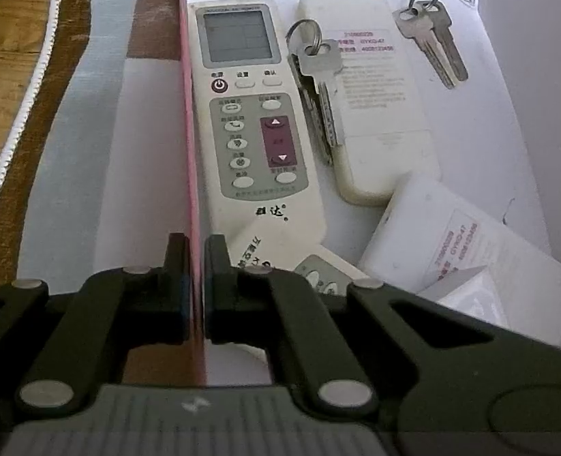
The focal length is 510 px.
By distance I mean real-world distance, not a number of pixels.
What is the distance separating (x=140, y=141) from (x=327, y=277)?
11.4cm

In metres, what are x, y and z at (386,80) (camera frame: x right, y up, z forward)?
(0.057, 0.074, 0.254)

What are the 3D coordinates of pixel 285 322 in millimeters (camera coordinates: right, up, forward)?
(1, -16, 83)

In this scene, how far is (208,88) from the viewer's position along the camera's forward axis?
236 mm

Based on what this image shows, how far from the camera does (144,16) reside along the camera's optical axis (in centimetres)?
25.9

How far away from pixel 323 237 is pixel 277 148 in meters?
0.05

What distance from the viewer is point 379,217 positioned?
248 millimetres

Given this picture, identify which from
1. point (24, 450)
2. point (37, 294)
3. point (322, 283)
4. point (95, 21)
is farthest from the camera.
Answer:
point (95, 21)

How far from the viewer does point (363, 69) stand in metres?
0.25

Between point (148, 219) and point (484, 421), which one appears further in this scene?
point (148, 219)

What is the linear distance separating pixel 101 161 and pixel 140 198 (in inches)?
1.09

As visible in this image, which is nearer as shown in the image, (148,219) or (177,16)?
(148,219)

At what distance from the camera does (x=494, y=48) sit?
29.5 centimetres

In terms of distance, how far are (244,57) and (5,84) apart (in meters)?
0.13

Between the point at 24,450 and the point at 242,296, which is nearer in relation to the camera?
the point at 24,450

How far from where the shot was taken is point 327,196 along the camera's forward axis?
246mm

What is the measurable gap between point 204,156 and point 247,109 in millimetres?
32

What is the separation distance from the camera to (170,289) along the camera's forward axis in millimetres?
100

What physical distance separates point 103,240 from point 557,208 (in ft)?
0.79

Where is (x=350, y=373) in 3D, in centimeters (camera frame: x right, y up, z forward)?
(1.0, -2.1, 7.0)

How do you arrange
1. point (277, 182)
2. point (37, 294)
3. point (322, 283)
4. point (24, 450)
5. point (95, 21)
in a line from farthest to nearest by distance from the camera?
1. point (95, 21)
2. point (277, 182)
3. point (322, 283)
4. point (37, 294)
5. point (24, 450)

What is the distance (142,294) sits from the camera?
98 mm

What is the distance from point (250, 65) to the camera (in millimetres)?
244
